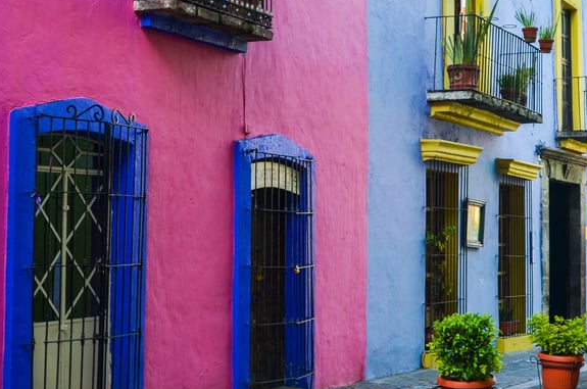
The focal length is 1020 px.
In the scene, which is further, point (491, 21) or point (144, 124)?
point (491, 21)

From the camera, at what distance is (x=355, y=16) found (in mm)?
12079

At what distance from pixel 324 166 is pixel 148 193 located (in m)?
3.07

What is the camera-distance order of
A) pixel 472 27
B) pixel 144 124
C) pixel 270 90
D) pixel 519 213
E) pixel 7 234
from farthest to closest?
pixel 519 213, pixel 472 27, pixel 270 90, pixel 144 124, pixel 7 234

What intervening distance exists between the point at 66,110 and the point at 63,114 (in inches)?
1.8

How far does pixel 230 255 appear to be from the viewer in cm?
981

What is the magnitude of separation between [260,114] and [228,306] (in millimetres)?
1951

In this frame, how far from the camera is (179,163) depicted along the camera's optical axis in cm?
915

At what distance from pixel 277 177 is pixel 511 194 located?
6.83m

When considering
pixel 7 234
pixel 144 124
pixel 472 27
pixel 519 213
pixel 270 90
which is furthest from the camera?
pixel 519 213

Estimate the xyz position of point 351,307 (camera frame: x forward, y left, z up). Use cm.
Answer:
(1189, -68, -132)

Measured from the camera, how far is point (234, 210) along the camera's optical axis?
32.3 ft

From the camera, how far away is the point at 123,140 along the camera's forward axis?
8.45 metres

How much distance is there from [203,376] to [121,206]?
1940 millimetres

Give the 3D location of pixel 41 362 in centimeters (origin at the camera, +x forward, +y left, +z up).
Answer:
(798, 191, -128)

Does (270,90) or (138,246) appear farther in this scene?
(270,90)

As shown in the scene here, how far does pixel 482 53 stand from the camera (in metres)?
13.9

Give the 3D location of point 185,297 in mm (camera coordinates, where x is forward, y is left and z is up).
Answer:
(9206, 956, -914)

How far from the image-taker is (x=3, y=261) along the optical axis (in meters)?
7.39

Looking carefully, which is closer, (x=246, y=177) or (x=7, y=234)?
(x=7, y=234)

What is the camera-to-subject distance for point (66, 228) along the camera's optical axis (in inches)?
318

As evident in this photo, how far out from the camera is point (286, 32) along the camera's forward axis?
10695 millimetres

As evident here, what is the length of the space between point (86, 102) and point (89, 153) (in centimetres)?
40
